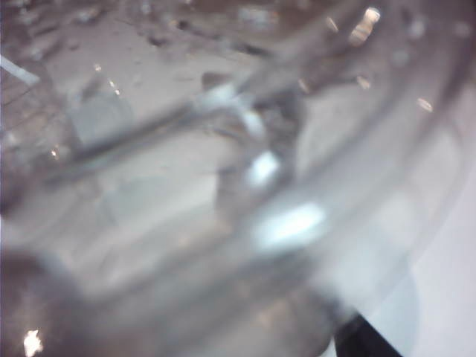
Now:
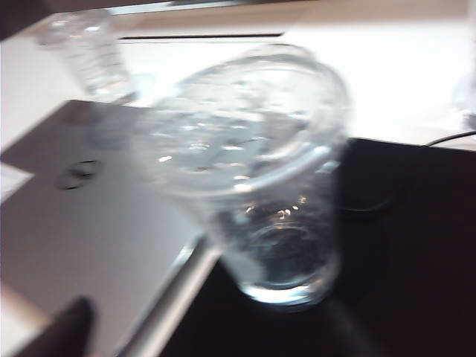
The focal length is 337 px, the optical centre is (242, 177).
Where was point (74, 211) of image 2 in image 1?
out of view
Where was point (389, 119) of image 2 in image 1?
out of view
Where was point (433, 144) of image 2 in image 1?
out of view
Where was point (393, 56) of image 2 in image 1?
out of view
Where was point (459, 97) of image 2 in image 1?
out of view
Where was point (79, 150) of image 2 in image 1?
out of view
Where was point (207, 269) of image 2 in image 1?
out of view
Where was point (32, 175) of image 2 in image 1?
out of view
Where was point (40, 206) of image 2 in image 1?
out of view
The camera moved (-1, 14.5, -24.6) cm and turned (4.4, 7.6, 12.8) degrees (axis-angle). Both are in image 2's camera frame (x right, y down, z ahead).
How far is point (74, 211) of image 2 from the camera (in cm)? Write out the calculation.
Match in image 1: out of view, so can't triangulate
Depth by eye ≈ 29.4 cm
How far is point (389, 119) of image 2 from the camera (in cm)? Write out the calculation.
Match in image 1: out of view, so can't triangulate
Depth by eye ≈ 30.4 cm
